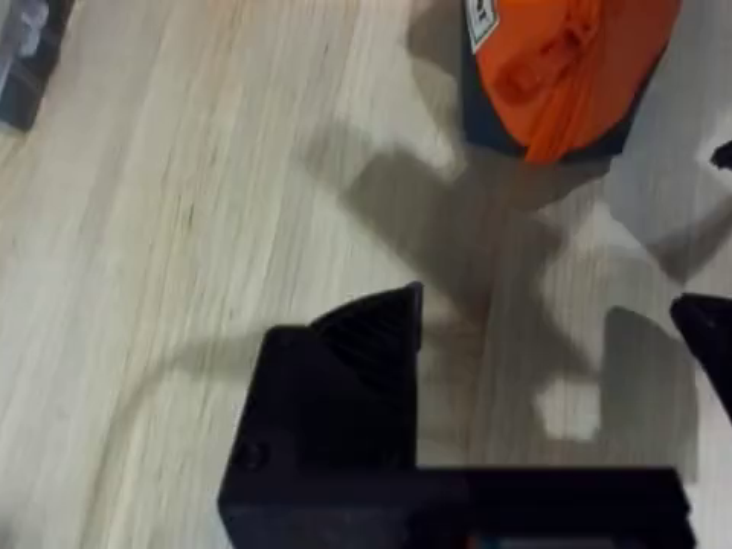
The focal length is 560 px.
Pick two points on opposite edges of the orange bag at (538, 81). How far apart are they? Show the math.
True size ≈ 8.2 cm
Opposite edges: (462, 81), (645, 81)
Apparent size = 645 - 462 = 183 px
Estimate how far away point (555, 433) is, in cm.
24.9
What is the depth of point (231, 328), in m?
0.249
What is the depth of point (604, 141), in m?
0.256
